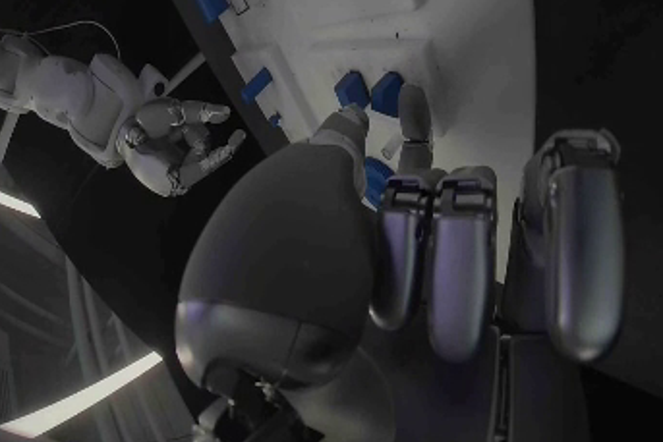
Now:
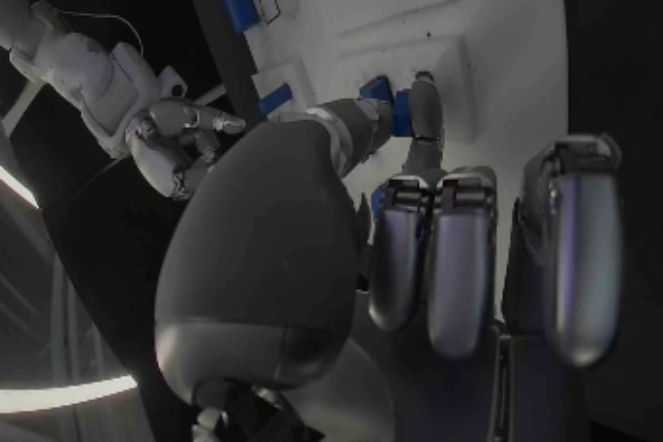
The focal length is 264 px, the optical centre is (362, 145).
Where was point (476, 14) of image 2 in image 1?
[443, 20]
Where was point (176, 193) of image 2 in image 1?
[174, 192]
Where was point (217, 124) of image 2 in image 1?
[202, 117]
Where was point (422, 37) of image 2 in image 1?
[390, 37]
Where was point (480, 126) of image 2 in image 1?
[452, 119]
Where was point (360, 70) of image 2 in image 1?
[334, 63]
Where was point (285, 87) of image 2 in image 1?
[264, 71]
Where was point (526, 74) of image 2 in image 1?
[495, 80]
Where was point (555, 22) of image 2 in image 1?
[525, 36]
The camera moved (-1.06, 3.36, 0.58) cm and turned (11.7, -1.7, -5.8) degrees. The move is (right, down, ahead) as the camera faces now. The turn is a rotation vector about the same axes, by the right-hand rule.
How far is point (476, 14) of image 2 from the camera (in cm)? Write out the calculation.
Match in image 1: (443, 20)
Lens distortion: too large to triangulate
Depth ≈ 11.9 cm
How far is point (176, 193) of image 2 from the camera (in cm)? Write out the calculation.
Match in image 1: (174, 192)
Lens distortion: too large to triangulate
Depth ≈ 26.6 cm
